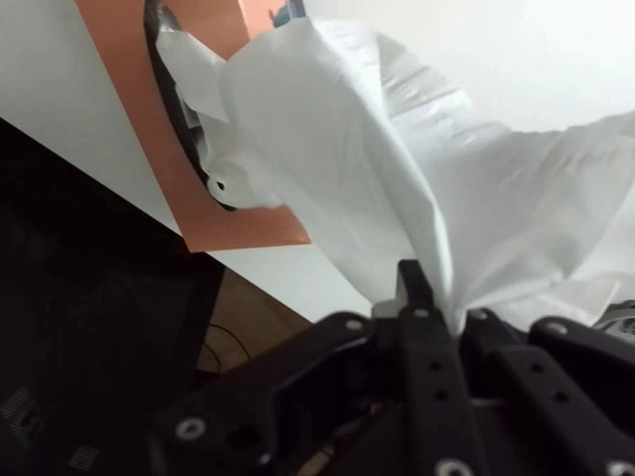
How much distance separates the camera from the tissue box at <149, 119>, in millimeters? 362
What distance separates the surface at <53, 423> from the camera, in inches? 23
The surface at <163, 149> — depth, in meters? 0.37
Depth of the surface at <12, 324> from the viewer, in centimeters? 64
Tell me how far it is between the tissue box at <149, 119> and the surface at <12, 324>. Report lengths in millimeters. 434
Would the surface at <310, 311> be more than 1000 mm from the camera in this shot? No
